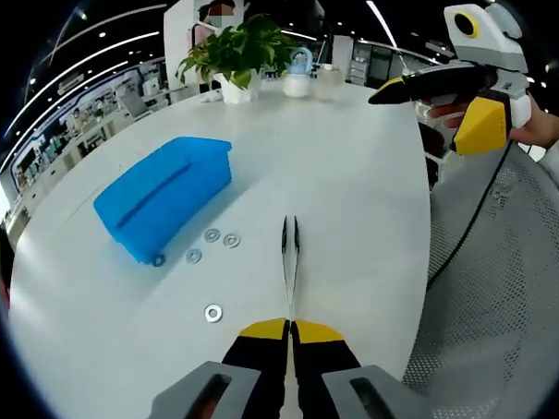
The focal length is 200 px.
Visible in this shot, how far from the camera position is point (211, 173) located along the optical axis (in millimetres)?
212

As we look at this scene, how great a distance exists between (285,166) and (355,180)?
100 mm

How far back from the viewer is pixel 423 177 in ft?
0.87

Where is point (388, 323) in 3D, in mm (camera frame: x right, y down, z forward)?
(87, 91, 119)

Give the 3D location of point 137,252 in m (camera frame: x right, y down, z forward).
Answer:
(-0.138, 0.038, 0.148)

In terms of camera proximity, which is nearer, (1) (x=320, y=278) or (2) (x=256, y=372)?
(2) (x=256, y=372)

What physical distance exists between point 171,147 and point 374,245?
0.994 feet

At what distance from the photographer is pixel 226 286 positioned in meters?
0.15

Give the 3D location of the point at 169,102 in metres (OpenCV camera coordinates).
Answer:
(-1.665, -1.619, 2.270)

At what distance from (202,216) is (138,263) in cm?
9.5

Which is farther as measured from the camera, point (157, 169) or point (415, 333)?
point (157, 169)

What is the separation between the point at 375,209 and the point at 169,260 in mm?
235

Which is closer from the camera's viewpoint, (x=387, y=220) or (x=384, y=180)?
(x=387, y=220)

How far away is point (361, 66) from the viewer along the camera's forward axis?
13.404 feet

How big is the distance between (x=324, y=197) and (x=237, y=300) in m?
0.15

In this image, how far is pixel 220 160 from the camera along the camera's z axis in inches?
8.58

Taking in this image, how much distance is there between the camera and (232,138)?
36.5 centimetres

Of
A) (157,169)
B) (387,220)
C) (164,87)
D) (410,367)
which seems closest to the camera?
(410,367)

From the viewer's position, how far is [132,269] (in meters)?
0.16

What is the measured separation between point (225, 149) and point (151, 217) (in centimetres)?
11.6

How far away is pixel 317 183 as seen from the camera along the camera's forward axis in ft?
0.81

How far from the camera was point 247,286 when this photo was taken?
152mm

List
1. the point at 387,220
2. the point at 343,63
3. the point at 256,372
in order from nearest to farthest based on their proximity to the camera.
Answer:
the point at 256,372 → the point at 387,220 → the point at 343,63
